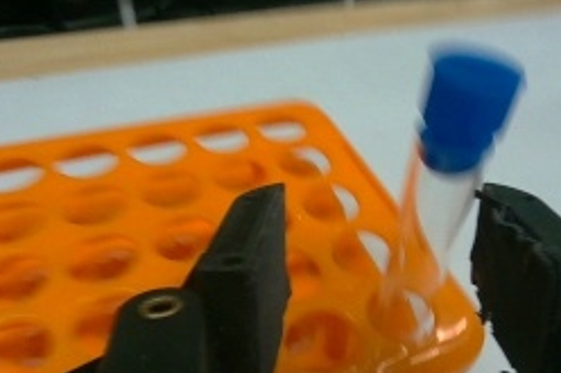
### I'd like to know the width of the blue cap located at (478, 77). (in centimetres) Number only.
1.3

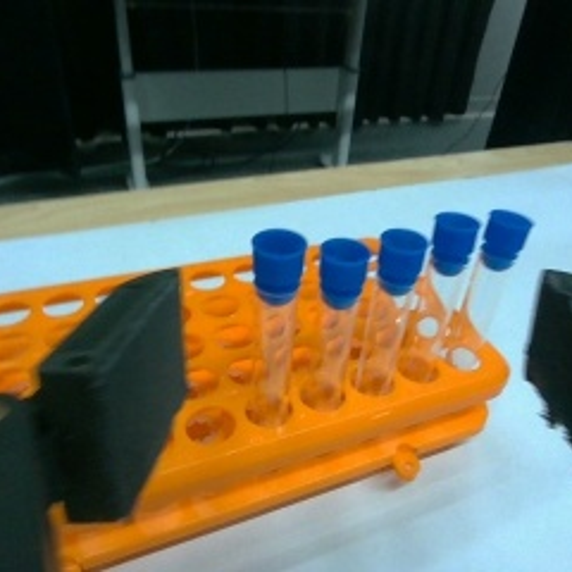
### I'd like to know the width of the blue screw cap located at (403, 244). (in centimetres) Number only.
1.3

